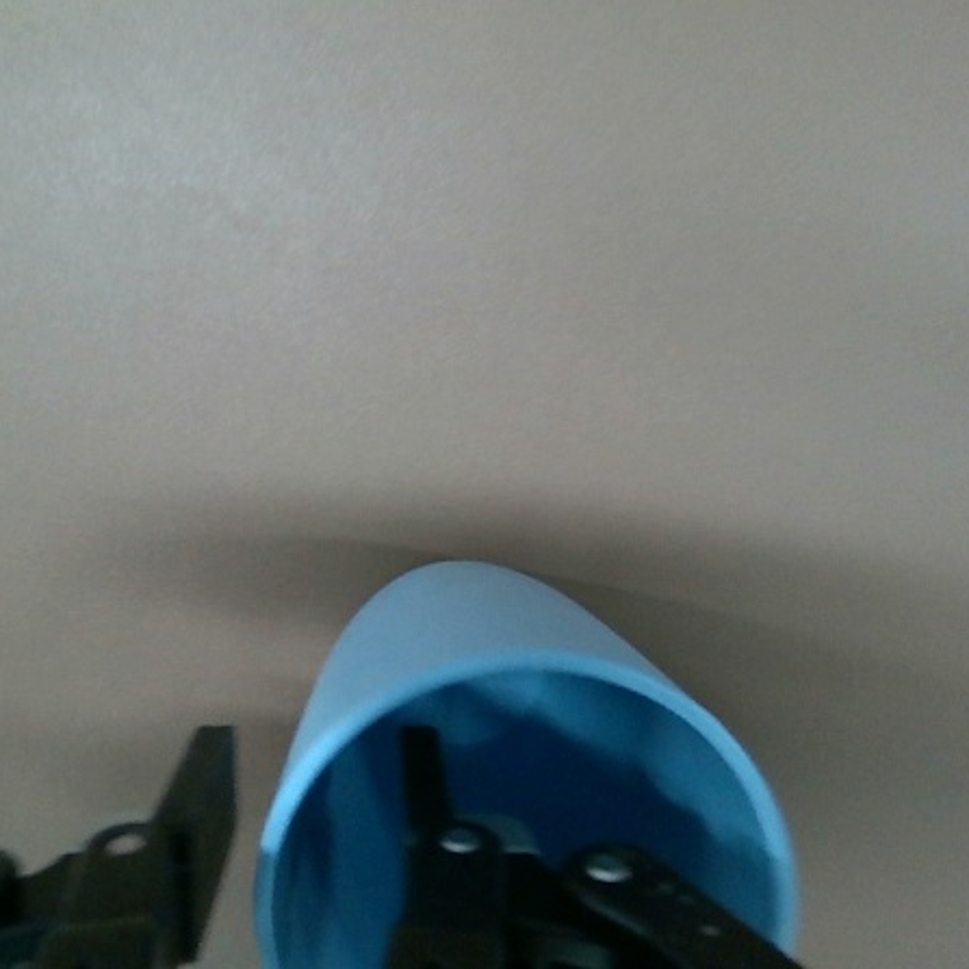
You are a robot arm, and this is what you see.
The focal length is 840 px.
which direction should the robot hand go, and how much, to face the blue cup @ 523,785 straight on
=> Right by 0.048 m, then down by 0.020 m
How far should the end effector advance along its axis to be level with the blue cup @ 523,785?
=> Approx. 0.036 m
